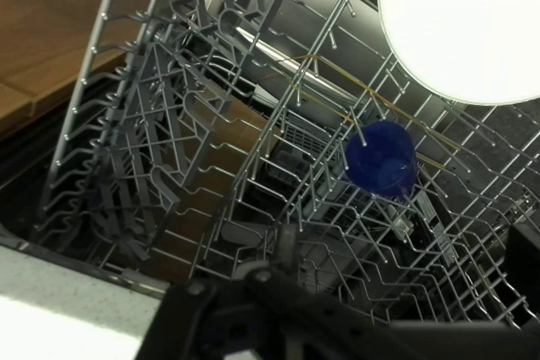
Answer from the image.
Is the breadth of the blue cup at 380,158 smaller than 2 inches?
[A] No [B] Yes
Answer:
A
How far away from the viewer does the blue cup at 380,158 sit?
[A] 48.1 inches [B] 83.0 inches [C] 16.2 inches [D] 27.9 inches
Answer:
C
